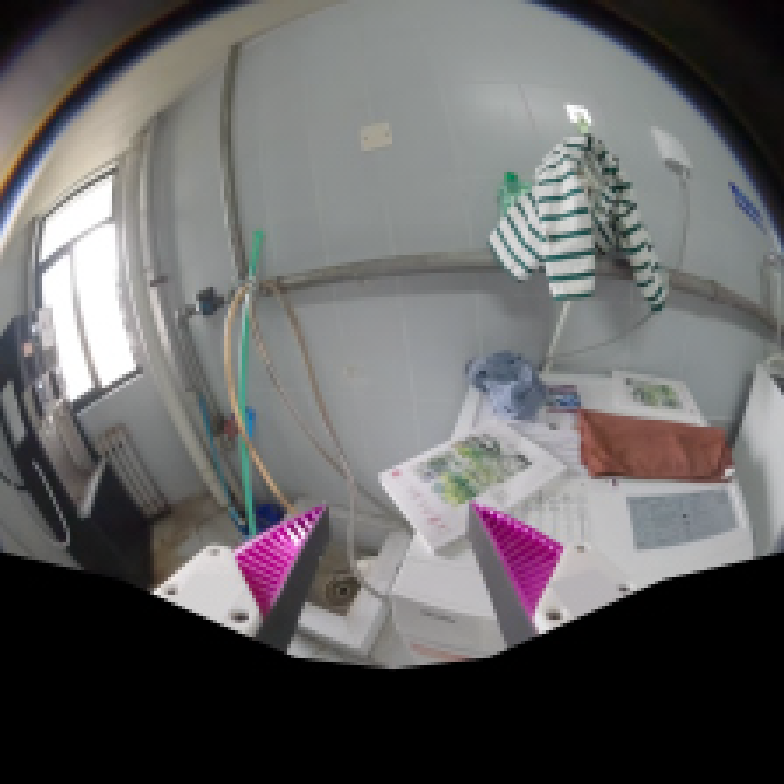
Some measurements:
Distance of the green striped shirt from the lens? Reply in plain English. It's 34.9 centimetres away.
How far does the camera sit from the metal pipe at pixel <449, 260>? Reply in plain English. Estimated at 60.7 centimetres.
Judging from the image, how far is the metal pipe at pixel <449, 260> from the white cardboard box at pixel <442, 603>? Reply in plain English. My estimate is 61.3 centimetres.
